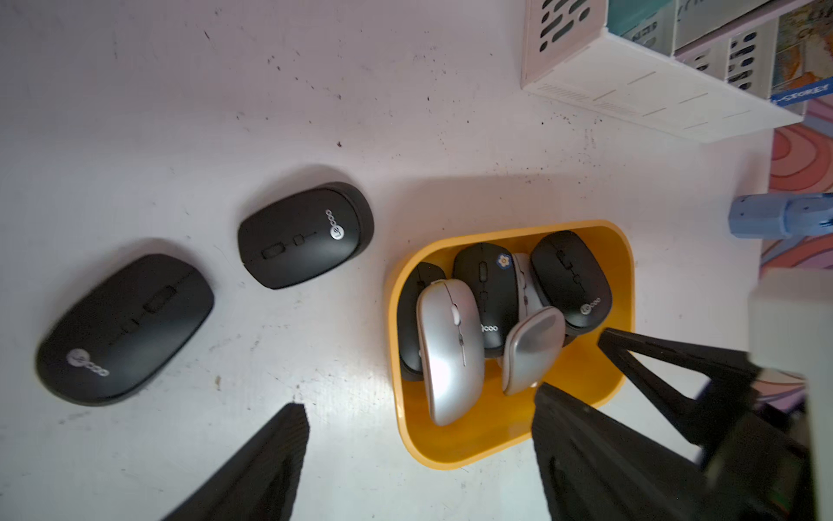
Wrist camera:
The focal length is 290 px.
### From the camera's perspective, should a hand pushing the branded black mouse at 574,288 sideways away from the gripper start on its left or right side?
left

### A stop to keep the branded black mouse at 574,288 from being dragged toward the gripper should go on which side of the branded black mouse at 574,288, right or left, in the camera's view?
left

